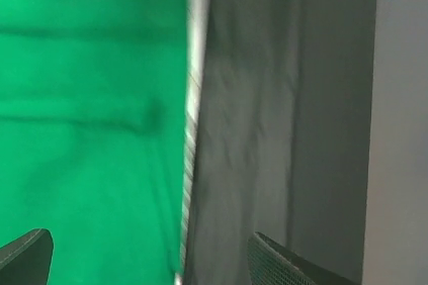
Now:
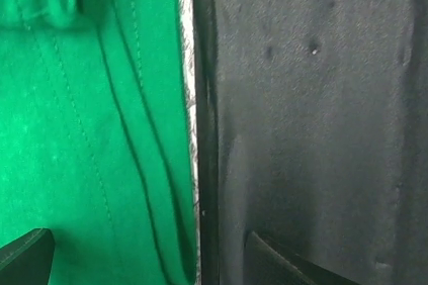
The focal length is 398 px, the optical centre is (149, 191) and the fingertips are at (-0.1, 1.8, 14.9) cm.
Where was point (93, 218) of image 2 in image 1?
[127, 230]
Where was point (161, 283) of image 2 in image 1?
[165, 270]
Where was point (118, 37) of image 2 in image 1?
[157, 139]
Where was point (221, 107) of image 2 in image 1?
[202, 180]
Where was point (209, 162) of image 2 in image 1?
[194, 209]
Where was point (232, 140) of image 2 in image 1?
[207, 199]
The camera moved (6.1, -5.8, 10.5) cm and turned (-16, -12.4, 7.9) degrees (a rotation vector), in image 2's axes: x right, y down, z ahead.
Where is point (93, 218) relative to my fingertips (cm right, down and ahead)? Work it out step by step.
In image 1: (127, 230)
Lens distortion: small
Without the rotation = (127, 230) rotated by (16, 12.4, -7.9) degrees = (212, 114)
Disparity in x = 212 - 93 = 119 px
Pixels from centre = 212 - 149 = 63 px
Depth = (focal length · move right - pixels from centre · move ahead) / disparity = (398 · 6.1 - 63 · 10.5) / 119 = (2427.8 - 661.5) / 119 = 1766.3 / 119 = 14.8 cm
Right of the camera = (x - centre x) · depth / focal length = (93 - 149) · 14.8 / 398 = -2.1 cm
Down from the camera = (y - centre y) · depth / focal length = (218 - 191) · 14.8 / 398 = 1.0 cm
Offset = (right, down, depth) - fingertips = (-2.1, 1.0, 14.8) - (-0.1, 1.8, 14.9) = (-2.0, -0.8, -0.1) cm
If I closed now, would that point be between the fingertips? maybe
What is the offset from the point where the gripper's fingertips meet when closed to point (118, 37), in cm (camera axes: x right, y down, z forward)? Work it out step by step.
In image 1: (157, 139)
Lens distortion: small
Without the rotation = (157, 139) rotated by (16, 12.4, -7.9) degrees = (233, 8)
Disparity in x = 233 - 118 = 115 px
Pixels from centre = 233 - 149 = 84 px
Depth = (focal length · move right - pixels from centre · move ahead) / disparity = (398 · 6.1 - 84 · 10.5) / 115 = (2427.8 - 882) / 115 = 1545.8 / 115 = 13.4 cm
Right of the camera = (x - centre x) · depth / focal length = (118 - 149) · 13.4 / 398 = -1.0 cm
Down from the camera = (y - centre y) · depth / focal length = (37 - 191) · 13.4 / 398 = -5.2 cm
Offset = (right, down, depth) - fingertips = (-1.0, -5.2, 13.4) - (-0.1, 1.8, 14.9) = (-0.9, -7.0, -1.5) cm
If I closed now, would that point be between the fingertips? no
